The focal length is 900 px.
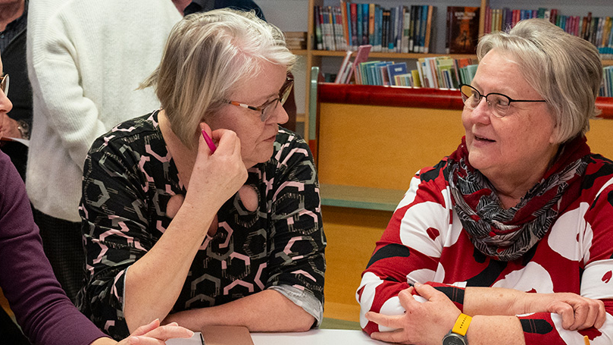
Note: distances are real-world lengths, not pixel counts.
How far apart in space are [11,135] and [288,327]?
4.34 feet

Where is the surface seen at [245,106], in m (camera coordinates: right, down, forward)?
(-0.13, -0.14, 1.93)

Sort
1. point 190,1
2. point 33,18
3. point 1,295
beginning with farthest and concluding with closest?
point 190,1
point 33,18
point 1,295

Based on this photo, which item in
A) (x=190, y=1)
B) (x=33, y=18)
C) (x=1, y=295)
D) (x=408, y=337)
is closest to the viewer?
(x=408, y=337)

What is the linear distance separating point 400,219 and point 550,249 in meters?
0.32

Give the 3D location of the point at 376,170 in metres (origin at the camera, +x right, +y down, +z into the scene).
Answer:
(0.30, -0.01, 3.95)

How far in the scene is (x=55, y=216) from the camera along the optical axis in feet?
8.77

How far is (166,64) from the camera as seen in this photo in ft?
6.51

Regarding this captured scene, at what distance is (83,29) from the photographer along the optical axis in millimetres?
2637

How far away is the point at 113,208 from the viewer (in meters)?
1.92

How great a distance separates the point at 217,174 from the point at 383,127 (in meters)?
2.14

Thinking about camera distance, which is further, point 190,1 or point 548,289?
point 190,1

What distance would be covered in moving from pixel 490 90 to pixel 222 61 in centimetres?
57

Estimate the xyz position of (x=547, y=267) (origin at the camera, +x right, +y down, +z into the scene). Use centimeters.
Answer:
(50, 20, 196)

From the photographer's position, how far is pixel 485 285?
2.00 m

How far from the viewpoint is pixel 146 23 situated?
275cm

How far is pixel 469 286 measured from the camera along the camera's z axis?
1969mm

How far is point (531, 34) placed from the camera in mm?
2014

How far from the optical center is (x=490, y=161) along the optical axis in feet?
6.45

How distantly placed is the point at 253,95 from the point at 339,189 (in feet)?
6.34

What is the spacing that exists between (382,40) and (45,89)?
4.80m

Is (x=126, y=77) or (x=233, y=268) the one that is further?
(x=126, y=77)

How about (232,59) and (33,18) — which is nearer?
(232,59)
